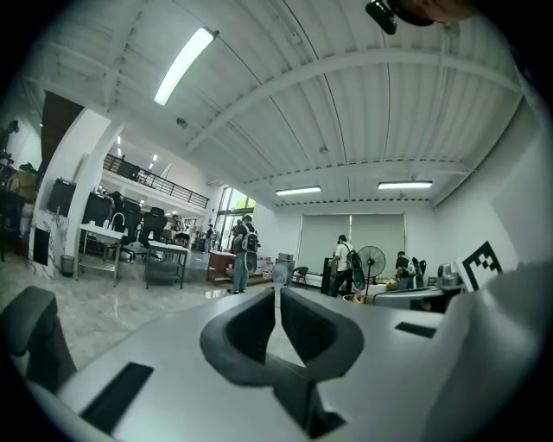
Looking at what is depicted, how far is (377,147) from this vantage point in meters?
1.774

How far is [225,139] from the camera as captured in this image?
2238 mm

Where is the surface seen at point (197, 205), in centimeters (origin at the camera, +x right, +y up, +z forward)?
(-377.8, 79.7, 568.5)

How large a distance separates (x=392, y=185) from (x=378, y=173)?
15.28 inches

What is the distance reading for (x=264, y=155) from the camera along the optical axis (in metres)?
2.651

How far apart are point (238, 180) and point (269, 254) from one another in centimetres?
315.7

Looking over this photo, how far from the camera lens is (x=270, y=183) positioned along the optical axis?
353.2cm

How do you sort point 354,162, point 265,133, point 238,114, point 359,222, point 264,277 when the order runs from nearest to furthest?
point 238,114 → point 265,133 → point 354,162 → point 359,222 → point 264,277

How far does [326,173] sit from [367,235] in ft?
8.810

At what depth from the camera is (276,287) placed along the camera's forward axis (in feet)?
12.626

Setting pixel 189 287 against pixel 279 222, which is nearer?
pixel 189 287

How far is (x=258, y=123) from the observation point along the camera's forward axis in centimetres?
182.6

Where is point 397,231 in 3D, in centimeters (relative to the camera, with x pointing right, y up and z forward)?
(390.5, -30.0, 330.5)

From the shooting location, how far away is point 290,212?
5262 mm

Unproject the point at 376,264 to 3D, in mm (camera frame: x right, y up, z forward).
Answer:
(2566, -1086, 2796)

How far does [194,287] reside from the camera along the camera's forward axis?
7.844ft

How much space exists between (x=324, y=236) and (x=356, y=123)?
3683mm

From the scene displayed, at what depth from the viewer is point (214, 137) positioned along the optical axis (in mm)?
2057

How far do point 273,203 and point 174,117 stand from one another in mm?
4262

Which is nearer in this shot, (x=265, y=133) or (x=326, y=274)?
(x=265, y=133)

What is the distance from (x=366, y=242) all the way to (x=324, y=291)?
83.23 inches

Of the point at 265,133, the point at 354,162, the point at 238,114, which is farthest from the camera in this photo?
the point at 354,162
